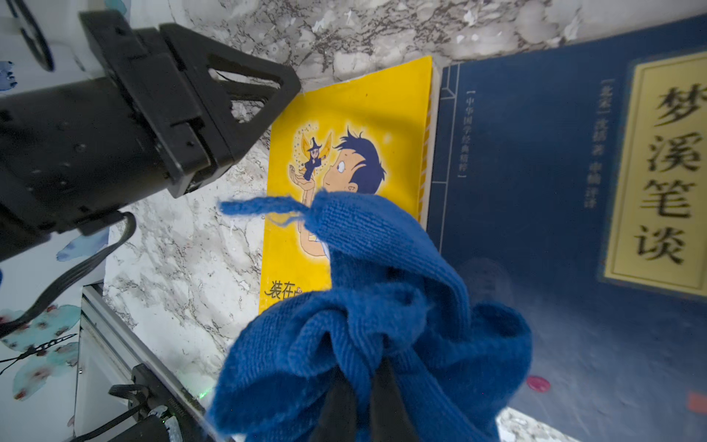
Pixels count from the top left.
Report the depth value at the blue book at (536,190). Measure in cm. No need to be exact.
13cm
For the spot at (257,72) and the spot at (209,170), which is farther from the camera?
The spot at (257,72)
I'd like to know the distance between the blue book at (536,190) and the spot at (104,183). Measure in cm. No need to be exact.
20cm
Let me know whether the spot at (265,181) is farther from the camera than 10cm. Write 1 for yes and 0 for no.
1
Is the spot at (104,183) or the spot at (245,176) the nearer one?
The spot at (104,183)
